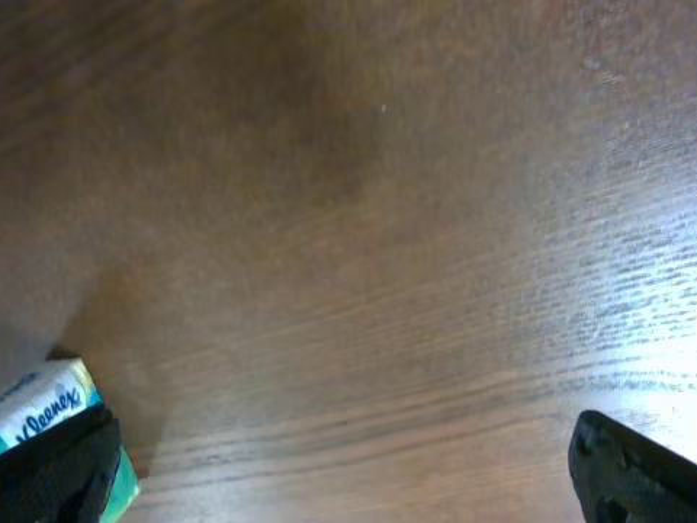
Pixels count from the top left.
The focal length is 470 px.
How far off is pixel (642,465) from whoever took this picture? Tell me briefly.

Roughly 73 mm.

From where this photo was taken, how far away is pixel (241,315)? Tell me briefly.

Somewhere near 182 mm.

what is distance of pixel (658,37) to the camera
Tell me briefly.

129 mm, roughly.

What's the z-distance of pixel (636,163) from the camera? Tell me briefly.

Maybe 141 mm.

